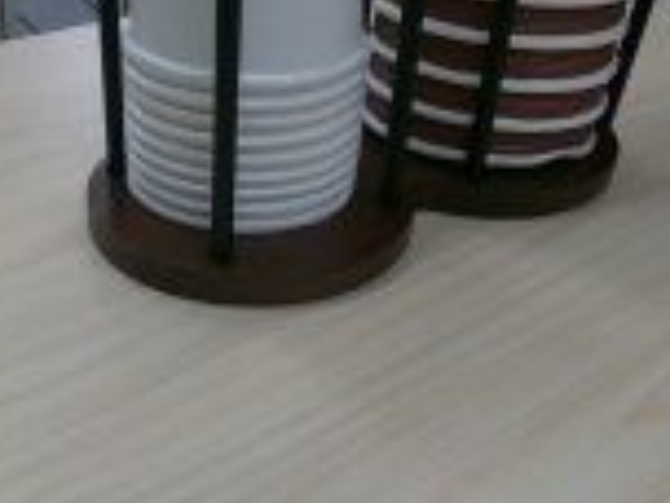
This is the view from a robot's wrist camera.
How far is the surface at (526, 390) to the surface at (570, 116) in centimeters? 11.5 cm
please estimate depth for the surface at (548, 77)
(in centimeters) 32.3 cm
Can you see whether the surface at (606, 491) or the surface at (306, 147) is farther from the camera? the surface at (306, 147)
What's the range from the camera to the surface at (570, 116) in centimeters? 33.5 cm
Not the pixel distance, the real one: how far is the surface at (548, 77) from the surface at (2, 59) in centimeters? 25.3 cm
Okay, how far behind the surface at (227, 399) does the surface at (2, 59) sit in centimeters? 19.4 cm
